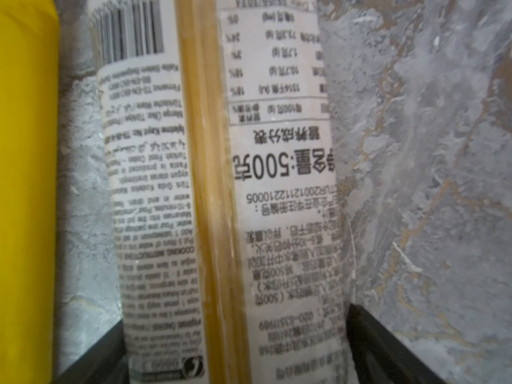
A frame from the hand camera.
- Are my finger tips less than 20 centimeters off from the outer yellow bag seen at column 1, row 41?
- Yep.
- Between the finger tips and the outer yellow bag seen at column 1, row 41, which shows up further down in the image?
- The finger tips.
